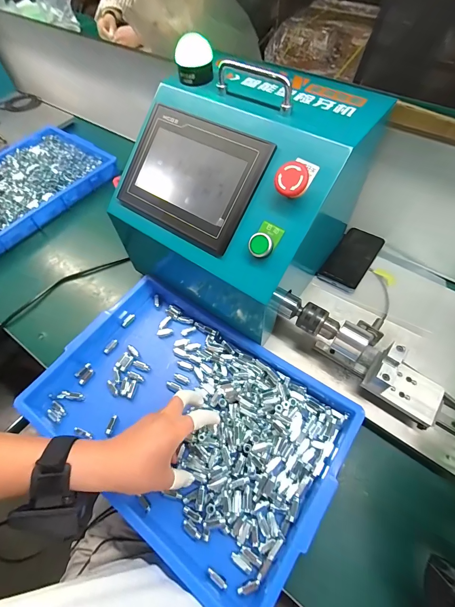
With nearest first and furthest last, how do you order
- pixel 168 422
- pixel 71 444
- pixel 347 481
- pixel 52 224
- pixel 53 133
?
1. pixel 71 444
2. pixel 168 422
3. pixel 347 481
4. pixel 52 224
5. pixel 53 133

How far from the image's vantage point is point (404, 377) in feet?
1.39

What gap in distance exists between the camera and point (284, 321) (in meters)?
0.51

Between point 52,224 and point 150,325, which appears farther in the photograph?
point 52,224

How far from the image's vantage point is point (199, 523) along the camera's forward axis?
38.6cm

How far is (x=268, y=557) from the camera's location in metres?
0.36

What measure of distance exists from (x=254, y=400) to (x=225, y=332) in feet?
0.42

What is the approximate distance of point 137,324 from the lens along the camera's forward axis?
0.55 m

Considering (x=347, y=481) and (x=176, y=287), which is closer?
(x=347, y=481)

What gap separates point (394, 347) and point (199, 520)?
340 mm

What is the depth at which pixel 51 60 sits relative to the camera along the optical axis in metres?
0.94

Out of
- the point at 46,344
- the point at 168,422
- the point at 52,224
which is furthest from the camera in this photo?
the point at 52,224

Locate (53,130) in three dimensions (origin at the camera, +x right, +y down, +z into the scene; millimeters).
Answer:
(-500, -495, 867)

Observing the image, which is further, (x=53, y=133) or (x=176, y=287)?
(x=53, y=133)

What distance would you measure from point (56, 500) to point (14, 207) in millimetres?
649

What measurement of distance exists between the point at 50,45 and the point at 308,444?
1267 millimetres

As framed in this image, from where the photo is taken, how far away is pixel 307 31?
2118 mm

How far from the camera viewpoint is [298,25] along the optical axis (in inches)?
84.22

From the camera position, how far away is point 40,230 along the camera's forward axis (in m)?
0.70

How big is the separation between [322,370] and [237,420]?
0.496 feet

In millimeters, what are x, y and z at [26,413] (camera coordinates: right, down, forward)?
(-297, 162, 447)

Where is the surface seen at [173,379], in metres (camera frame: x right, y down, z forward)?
(-0.086, 0.122, 0.488)

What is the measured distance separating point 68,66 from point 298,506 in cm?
128.1
